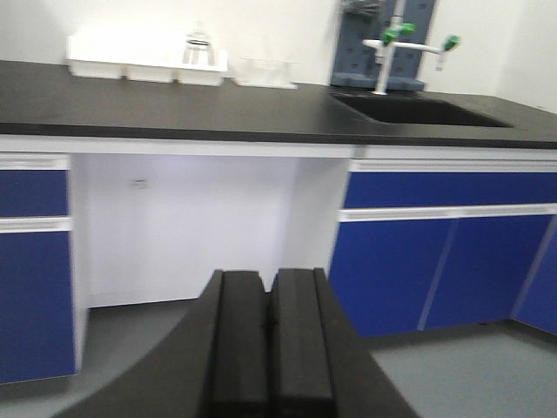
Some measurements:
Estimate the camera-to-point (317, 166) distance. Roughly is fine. 1.3 meters
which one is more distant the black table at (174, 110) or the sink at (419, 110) The sink
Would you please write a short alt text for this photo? A dark-topped bench with blue cabinet fronts, seen from behind a dark gripper.
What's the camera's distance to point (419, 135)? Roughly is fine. 1.1 meters
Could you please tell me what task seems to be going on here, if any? Approaching a lab bench, perhaps
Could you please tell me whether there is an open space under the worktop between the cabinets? Yes, there is an open space between the cabinets under the worktop.
